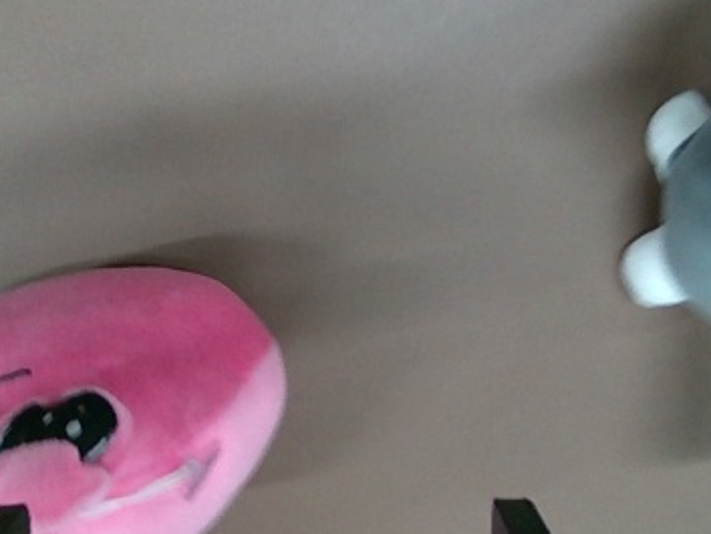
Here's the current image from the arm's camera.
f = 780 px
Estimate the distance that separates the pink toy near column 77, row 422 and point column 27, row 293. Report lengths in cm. Roughly 12.6cm.
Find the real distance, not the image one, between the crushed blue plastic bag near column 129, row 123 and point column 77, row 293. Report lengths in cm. This photo doesn't show any crushed blue plastic bag.
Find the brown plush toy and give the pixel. I don't see any brown plush toy in this image.
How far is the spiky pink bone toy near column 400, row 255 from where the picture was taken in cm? I can't answer that: there isn't a spiky pink bone toy in the photo.
